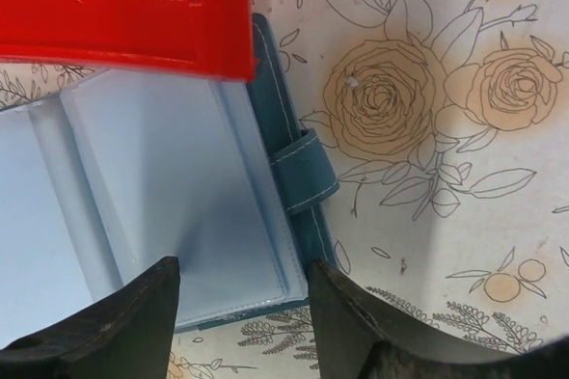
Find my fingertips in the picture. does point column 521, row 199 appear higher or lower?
In the picture, point column 521, row 199 appears higher than the fingertips.
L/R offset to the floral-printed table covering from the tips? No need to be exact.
7 centimeters right, approximately.
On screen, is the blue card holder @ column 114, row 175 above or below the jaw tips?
In the image, the blue card holder @ column 114, row 175 is above the jaw tips.
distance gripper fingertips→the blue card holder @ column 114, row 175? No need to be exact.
It measures 6 centimeters.
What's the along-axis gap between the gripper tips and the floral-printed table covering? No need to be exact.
Approx. 4 centimeters.
